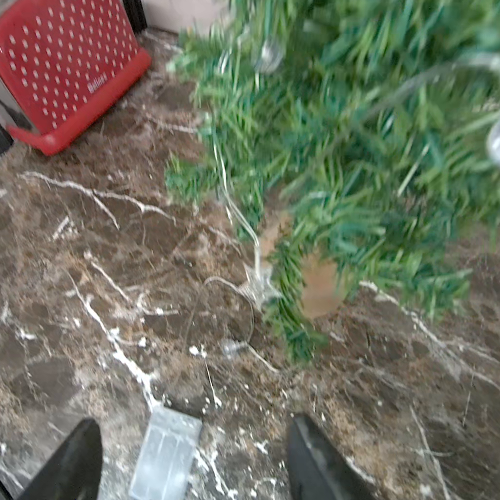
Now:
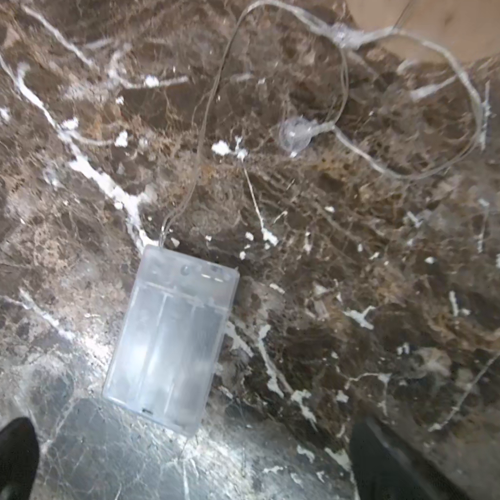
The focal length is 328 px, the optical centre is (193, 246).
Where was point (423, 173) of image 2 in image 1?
[288, 369]
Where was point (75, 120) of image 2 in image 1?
[117, 329]
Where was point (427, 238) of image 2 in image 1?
[291, 404]
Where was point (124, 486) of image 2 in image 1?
out of view
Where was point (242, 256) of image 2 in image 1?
[203, 411]
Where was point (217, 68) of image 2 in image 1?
[192, 307]
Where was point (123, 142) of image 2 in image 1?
[143, 343]
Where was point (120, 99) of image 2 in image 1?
[142, 319]
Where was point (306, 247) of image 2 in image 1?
[235, 407]
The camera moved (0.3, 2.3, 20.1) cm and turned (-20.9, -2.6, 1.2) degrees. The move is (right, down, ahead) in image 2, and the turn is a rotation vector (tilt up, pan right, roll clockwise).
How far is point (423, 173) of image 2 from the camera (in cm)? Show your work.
Same point in image 1: (288, 369)
Lens distortion: small, but non-square pixels can throw off triangulation
Depth by eye ≈ 16.6 cm
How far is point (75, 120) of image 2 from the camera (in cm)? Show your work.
Same point in image 1: (117, 329)
Lens distortion: small, but non-square pixels can throw off triangulation
Depth by eye ≈ 21.5 cm
